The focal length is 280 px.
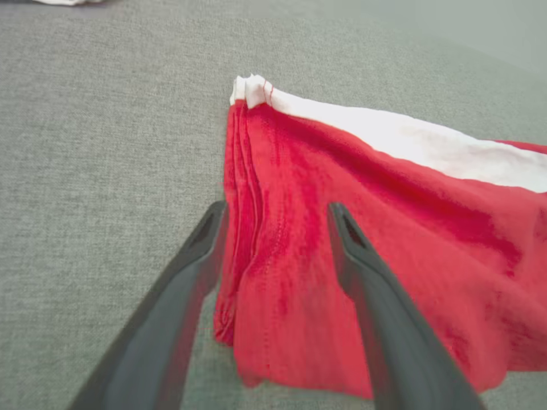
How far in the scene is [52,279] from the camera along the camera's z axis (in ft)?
0.348

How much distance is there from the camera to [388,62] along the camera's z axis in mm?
260

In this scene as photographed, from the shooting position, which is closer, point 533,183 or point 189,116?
point 189,116

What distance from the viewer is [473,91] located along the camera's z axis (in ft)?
0.970

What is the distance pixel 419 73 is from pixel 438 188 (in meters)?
0.178

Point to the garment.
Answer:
(390, 257)

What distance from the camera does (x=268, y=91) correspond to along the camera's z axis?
15.2cm

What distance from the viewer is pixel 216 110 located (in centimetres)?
16.5

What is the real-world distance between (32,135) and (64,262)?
0.212ft

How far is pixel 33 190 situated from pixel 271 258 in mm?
108

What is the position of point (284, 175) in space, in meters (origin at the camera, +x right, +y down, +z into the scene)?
(0.007, -0.017, 0.151)

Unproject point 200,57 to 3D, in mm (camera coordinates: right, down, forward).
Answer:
(-48, -99, 181)

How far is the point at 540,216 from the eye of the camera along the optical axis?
0.166 meters

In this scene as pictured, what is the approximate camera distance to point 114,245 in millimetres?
118

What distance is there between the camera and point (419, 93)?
24.9 centimetres

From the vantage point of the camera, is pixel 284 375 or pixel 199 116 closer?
pixel 284 375

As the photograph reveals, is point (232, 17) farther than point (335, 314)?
Yes

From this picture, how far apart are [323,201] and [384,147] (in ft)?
0.180
